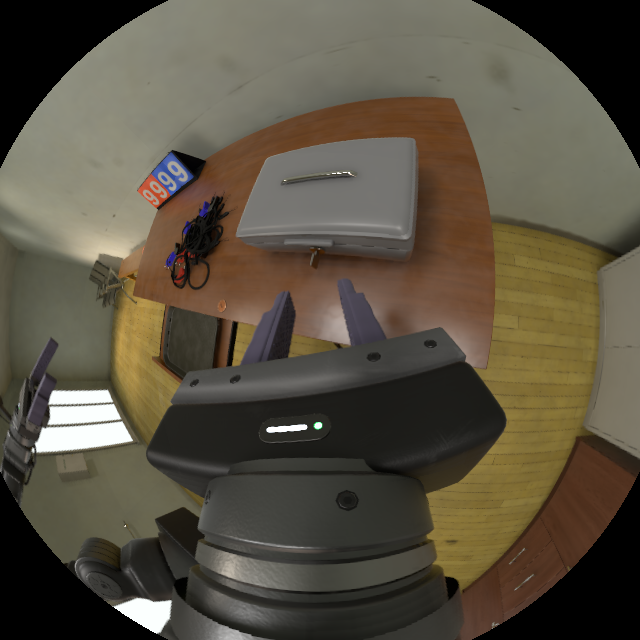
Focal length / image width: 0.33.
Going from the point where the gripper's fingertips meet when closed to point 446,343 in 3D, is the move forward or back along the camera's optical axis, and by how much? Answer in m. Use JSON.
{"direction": "back", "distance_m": 0.120}

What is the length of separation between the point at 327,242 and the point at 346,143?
15.5 centimetres

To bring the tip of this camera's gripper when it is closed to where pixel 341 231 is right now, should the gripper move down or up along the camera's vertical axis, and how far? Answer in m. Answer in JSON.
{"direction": "up", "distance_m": 0.075}

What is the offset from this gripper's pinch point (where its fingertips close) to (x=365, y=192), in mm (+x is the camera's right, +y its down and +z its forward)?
(54, -121, 17)

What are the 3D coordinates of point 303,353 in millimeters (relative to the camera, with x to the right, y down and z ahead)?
(-91, 184, 1160)

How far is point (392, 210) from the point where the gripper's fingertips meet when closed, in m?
0.119

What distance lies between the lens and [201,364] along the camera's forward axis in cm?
57.8

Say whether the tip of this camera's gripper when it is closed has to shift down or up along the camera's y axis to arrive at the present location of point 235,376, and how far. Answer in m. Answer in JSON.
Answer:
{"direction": "down", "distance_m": 0.041}

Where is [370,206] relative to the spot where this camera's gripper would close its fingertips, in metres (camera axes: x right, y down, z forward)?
(0.057, -0.100, 0.014)

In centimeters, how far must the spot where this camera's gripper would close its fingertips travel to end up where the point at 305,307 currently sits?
12.8

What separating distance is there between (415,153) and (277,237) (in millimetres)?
211

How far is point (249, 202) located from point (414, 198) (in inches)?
9.15

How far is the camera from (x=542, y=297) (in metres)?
0.644

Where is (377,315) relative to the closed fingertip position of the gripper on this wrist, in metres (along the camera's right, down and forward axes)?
(0.077, 0.014, 0.082)

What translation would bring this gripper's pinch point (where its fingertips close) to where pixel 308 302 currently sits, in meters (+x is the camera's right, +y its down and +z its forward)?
(-0.013, -0.006, 0.126)

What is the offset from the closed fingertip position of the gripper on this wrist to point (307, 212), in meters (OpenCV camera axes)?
(-0.011, -0.108, 0.045)

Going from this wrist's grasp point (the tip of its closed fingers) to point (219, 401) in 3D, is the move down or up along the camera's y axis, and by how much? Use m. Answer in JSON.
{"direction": "down", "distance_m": 0.047}

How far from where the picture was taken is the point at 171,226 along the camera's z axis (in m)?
0.580

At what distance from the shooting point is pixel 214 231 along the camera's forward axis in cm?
44.1

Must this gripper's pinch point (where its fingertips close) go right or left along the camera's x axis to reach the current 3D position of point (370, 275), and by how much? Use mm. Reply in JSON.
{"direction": "right", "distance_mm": 71}
